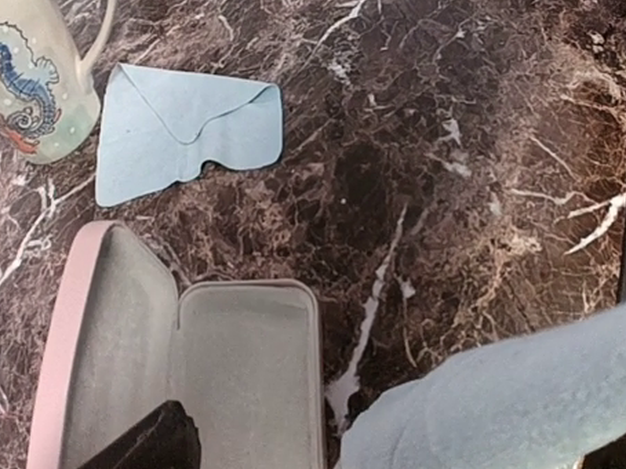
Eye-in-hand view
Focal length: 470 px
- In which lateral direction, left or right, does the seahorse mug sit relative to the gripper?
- Left.
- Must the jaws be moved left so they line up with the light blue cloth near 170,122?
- Yes.
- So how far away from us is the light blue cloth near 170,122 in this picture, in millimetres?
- 289 millimeters.
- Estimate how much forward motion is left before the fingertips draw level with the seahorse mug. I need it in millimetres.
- 157 millimeters.
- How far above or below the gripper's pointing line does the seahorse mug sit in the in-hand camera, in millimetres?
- Up by 63 millimeters.
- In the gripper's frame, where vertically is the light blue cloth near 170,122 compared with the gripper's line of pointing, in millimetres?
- Up by 3 millimeters.
